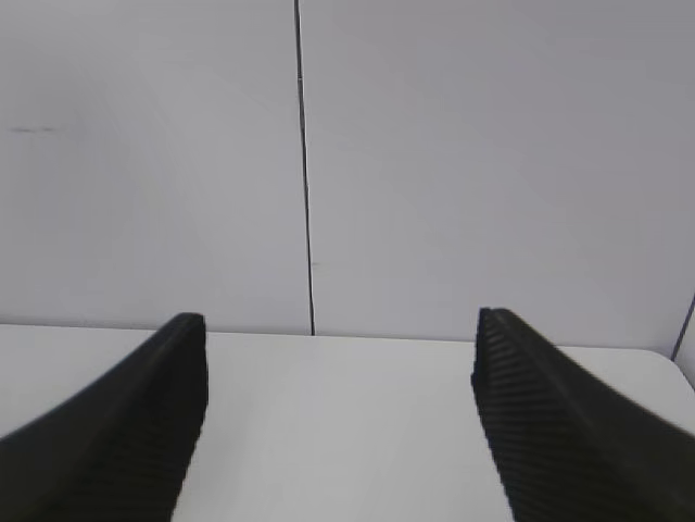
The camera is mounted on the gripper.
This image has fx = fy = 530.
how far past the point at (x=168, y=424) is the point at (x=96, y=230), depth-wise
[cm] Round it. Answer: 45 cm
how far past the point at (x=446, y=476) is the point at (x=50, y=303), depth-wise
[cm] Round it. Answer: 17 cm
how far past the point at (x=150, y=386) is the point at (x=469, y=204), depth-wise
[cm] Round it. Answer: 41 cm
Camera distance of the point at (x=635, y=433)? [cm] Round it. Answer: 7 cm
